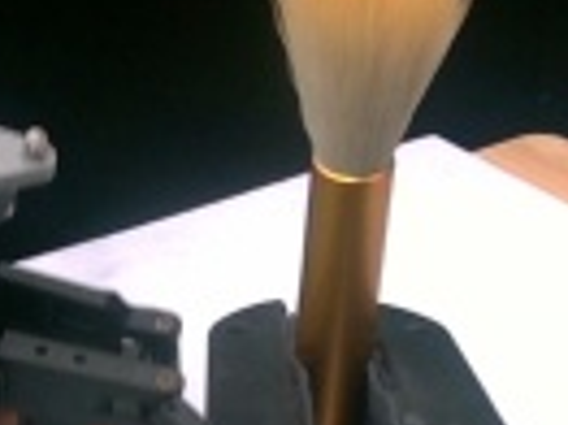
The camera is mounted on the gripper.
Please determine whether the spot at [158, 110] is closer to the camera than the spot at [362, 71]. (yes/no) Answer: No
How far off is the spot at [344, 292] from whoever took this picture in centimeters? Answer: 9
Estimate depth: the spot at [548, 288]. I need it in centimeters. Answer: 50
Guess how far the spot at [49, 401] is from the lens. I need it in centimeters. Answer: 23
